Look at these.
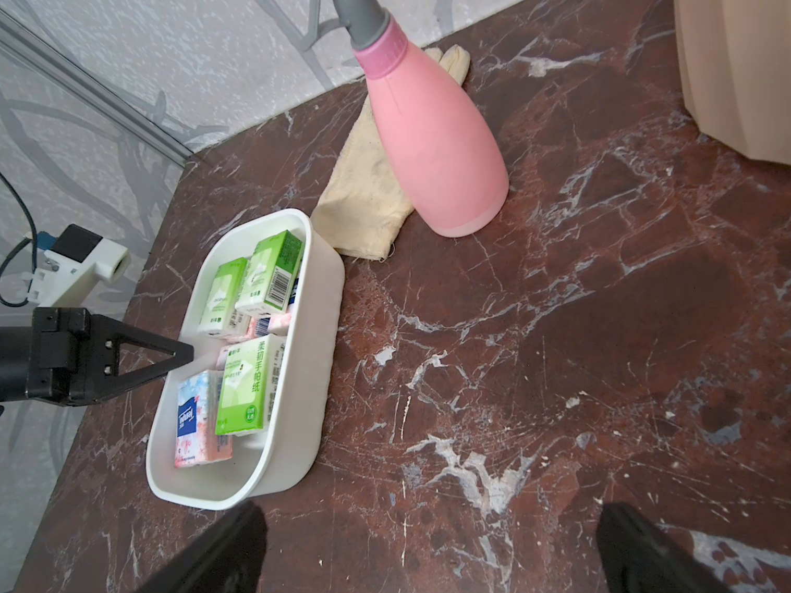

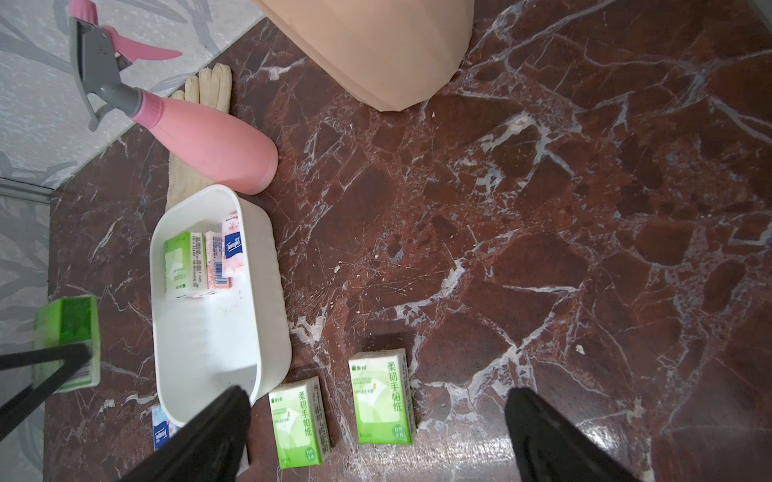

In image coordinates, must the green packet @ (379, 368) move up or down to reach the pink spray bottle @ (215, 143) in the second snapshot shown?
up
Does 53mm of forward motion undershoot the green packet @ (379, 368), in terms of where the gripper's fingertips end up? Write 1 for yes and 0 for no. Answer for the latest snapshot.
1
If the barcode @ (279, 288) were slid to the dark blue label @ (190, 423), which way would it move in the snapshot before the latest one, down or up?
down
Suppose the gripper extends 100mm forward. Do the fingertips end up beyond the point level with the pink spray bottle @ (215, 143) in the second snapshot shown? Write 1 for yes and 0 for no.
0
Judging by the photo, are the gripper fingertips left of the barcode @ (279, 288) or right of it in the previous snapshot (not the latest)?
right
